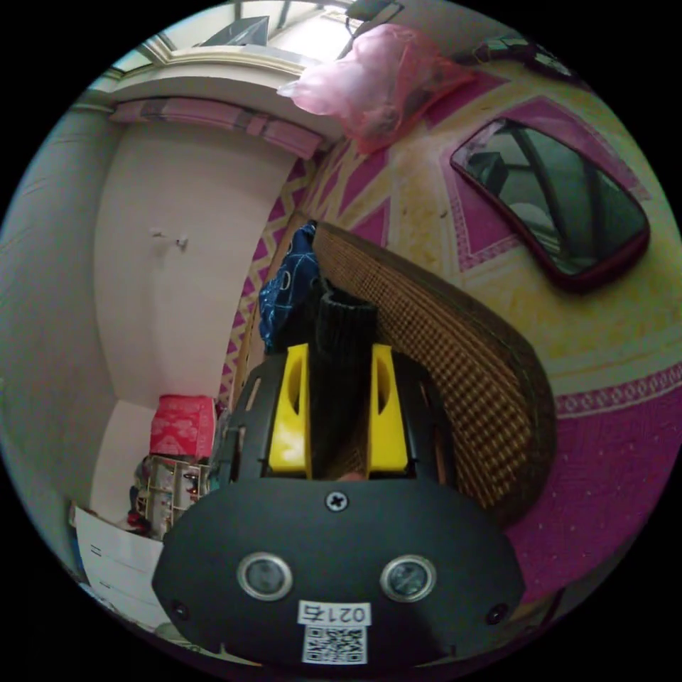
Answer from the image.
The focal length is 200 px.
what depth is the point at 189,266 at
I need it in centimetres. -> Somewhere near 170.9 centimetres.
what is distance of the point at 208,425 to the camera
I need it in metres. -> Somewhere near 2.649 metres.
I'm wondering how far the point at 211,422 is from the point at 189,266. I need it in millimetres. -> About 2312 millimetres apart.
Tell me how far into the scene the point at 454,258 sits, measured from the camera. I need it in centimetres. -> It's 17.4 centimetres away.
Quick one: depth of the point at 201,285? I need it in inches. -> 74.5 inches from the camera.
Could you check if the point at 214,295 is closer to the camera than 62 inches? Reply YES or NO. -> NO.
